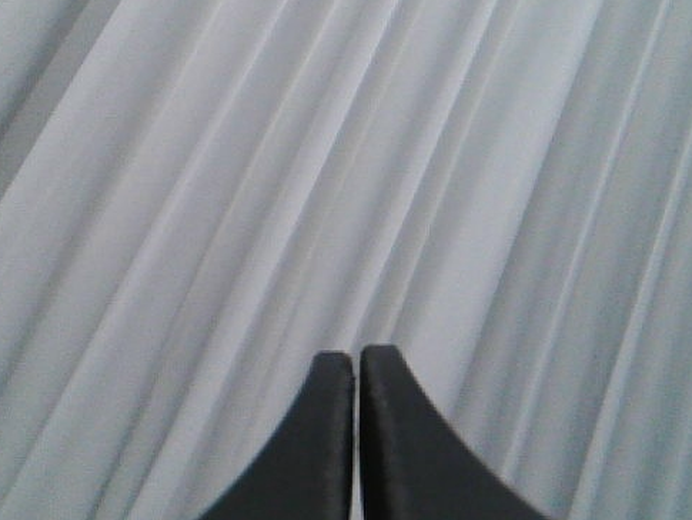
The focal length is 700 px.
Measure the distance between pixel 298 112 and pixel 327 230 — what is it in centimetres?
15.3

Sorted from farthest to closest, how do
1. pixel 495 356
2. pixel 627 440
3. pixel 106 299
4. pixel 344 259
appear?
pixel 627 440 → pixel 495 356 → pixel 344 259 → pixel 106 299

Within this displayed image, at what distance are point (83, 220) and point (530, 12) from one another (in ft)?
2.157

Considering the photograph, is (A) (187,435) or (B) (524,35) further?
(B) (524,35)

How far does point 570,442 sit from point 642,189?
0.385 m

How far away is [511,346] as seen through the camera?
98.0cm

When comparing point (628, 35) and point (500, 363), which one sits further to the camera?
point (628, 35)

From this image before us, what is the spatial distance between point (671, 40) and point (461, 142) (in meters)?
0.456

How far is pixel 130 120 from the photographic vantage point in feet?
2.644

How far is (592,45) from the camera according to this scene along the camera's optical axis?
1038 millimetres

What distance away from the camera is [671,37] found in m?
1.122

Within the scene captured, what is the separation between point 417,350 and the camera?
0.917 metres

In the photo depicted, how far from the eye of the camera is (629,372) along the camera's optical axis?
1020 mm

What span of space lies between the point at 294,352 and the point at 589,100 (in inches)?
22.27

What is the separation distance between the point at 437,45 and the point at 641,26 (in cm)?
38.0

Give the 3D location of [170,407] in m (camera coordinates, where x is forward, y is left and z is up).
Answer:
(0.822, 0.199, -0.167)

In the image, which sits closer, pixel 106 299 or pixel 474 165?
pixel 106 299

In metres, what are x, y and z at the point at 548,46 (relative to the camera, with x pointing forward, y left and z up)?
(0.989, -0.288, 0.303)

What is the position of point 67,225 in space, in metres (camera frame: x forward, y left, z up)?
(0.786, 0.306, 0.039)

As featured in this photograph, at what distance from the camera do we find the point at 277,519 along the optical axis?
0.072 meters

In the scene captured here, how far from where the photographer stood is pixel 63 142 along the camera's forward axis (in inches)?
30.14

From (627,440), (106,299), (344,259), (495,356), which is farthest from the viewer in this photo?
(627,440)

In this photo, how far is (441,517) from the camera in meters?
0.072
